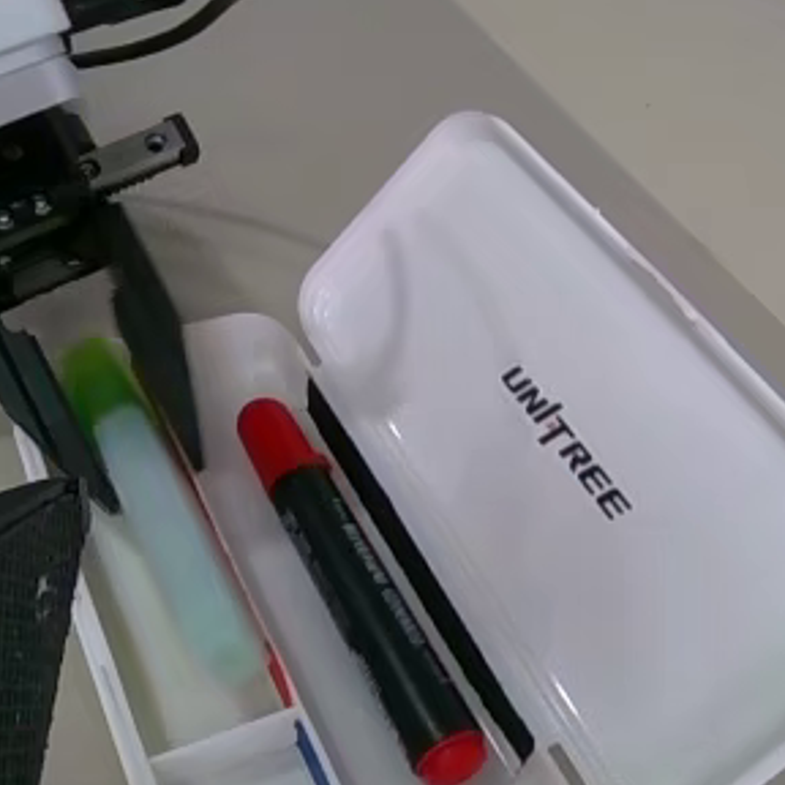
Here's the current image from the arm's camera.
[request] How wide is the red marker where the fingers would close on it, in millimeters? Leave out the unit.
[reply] 17
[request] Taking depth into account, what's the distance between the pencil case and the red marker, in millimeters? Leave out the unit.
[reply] 67
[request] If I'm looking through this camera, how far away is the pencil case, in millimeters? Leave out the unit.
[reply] 264
